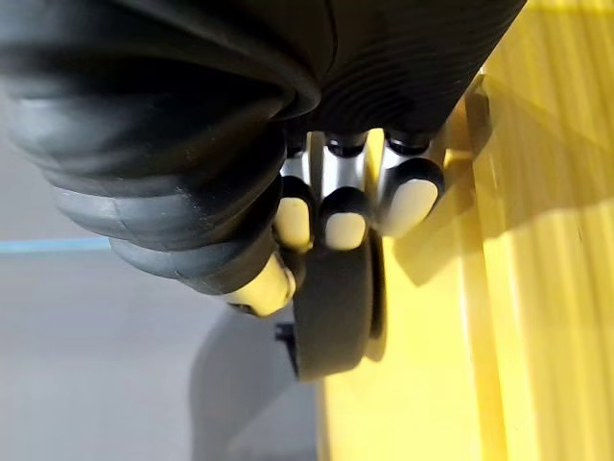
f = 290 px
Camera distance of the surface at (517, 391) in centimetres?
11 cm
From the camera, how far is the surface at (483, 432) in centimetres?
12 cm
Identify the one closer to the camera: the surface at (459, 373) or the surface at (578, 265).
the surface at (578, 265)
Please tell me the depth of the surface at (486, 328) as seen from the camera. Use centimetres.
12 cm
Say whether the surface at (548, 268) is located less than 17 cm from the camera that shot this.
yes
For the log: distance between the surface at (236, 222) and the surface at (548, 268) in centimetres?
11 cm
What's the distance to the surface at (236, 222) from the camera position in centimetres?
6 cm
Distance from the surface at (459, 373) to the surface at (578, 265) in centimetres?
6 cm
